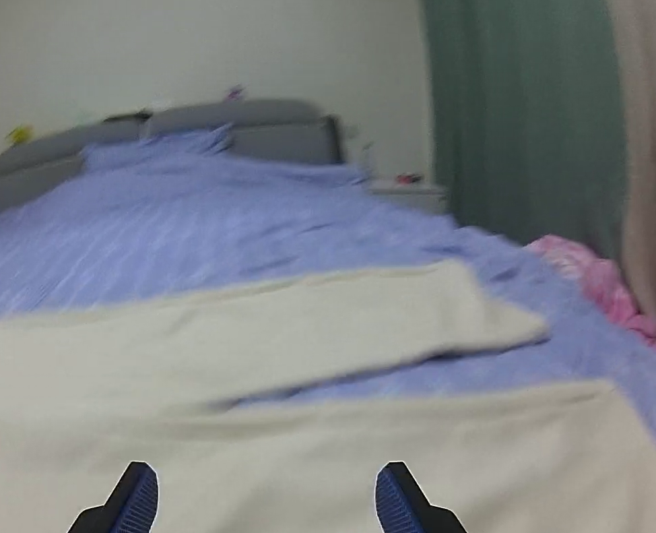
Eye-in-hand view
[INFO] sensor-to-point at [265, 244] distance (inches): 28.9
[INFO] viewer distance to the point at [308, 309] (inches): 19.2
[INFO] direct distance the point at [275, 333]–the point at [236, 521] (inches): 9.2
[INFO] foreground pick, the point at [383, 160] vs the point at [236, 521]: point at [236, 521]
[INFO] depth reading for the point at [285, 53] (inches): 82.9
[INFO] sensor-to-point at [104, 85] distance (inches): 75.5
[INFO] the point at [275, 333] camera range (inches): 17.2
